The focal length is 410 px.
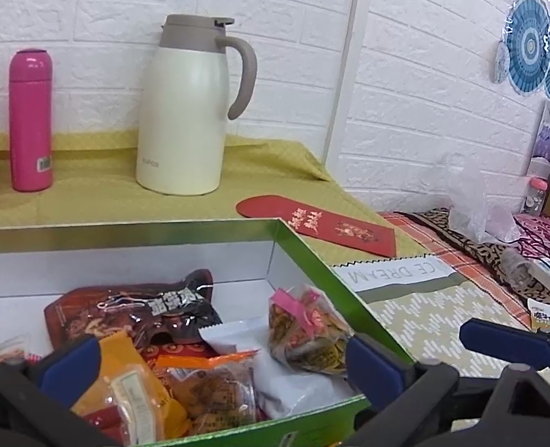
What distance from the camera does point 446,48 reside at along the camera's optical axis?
0.84 m

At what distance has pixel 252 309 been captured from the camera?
0.36 meters

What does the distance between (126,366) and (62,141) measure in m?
0.49

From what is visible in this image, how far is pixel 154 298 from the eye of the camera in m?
0.31

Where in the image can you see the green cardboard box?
[329, 288]

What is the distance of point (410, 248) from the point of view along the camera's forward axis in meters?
0.56

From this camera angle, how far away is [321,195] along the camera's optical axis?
68.6cm

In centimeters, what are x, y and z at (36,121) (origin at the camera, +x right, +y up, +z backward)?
(-31.8, 14.2, -47.6)

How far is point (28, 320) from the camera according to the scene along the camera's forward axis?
28.3 cm

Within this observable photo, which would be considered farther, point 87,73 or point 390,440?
point 87,73

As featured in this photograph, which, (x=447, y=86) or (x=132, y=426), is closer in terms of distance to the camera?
(x=132, y=426)

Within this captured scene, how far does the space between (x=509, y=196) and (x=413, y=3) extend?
0.77 meters

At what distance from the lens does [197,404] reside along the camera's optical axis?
210mm

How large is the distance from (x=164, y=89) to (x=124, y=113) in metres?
0.12

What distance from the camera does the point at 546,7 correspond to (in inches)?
37.53

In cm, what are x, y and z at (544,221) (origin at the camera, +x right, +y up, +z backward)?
(92.9, 1.7, -119.0)

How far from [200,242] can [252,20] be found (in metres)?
0.46

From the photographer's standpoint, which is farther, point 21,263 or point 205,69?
point 205,69
